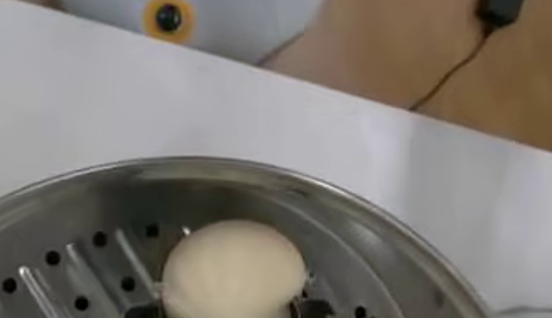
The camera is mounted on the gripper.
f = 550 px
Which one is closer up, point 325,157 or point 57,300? Point 57,300.
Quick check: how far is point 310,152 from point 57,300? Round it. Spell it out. Ten inches.
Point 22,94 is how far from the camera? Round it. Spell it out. Fifteen inches.
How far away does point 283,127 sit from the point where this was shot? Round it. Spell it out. Seventeen inches.
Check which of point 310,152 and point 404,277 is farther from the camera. Point 310,152.
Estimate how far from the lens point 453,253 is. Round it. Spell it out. Nineteen inches.
